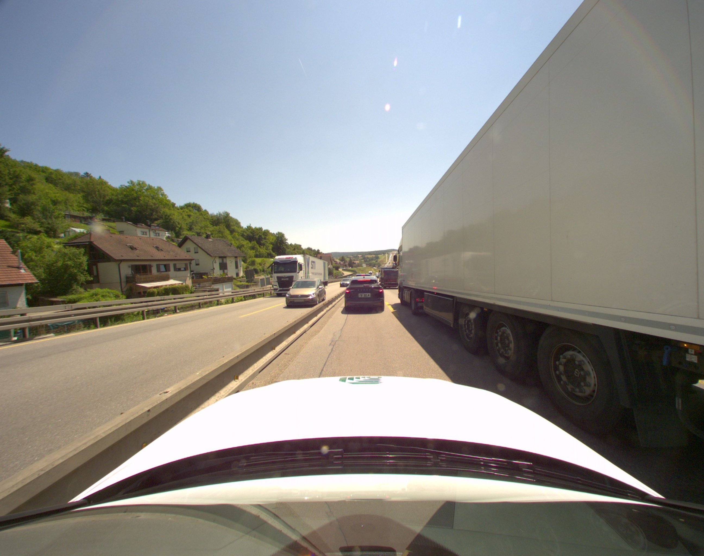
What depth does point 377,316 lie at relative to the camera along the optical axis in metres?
10.5

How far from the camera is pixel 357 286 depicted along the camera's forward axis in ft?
37.1

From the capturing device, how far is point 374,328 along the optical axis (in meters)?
8.08

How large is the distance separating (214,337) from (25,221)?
71.7m

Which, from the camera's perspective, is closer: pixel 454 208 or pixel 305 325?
pixel 454 208

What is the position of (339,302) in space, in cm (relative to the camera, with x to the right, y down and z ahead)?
(-106, 162, 1648)

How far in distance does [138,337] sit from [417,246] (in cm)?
897

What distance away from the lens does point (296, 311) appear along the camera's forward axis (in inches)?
496

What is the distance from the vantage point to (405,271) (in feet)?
40.0

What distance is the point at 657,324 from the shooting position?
5.95 feet

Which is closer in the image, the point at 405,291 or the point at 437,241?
the point at 437,241

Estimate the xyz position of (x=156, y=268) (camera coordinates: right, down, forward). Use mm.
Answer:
(-29513, -1183, 38875)

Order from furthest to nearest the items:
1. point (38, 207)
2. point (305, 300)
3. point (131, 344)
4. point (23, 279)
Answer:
point (38, 207), point (23, 279), point (305, 300), point (131, 344)

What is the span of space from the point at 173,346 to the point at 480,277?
266 inches

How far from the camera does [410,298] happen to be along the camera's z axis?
10.4 meters

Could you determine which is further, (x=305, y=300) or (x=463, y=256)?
(x=305, y=300)

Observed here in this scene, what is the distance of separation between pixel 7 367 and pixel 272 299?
53.4 ft

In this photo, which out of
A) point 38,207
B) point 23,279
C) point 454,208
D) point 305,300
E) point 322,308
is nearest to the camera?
point 454,208

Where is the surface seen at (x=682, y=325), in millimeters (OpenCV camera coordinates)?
(2052, 304, 1663)

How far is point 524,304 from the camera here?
331 cm

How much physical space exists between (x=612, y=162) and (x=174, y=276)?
50.6m

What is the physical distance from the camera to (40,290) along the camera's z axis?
27606mm

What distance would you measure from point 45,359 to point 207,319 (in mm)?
5414
